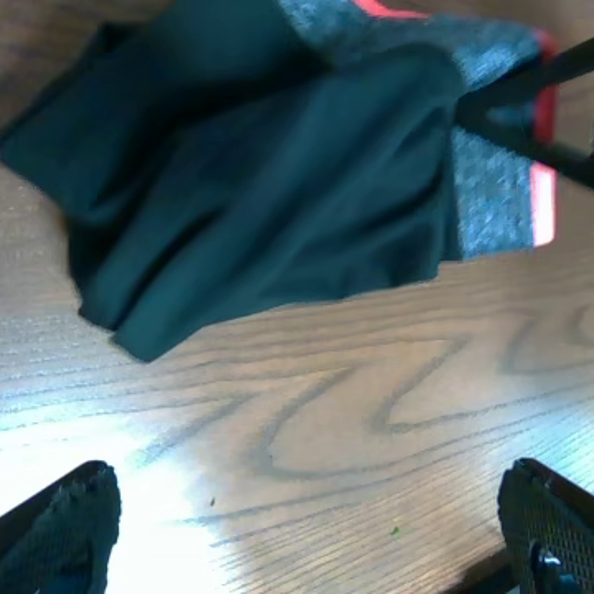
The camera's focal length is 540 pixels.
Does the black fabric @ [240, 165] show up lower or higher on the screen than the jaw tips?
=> higher
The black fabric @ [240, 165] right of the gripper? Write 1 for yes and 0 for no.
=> 0
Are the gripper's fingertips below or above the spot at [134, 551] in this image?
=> above
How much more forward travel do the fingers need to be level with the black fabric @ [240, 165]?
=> 17.0 cm
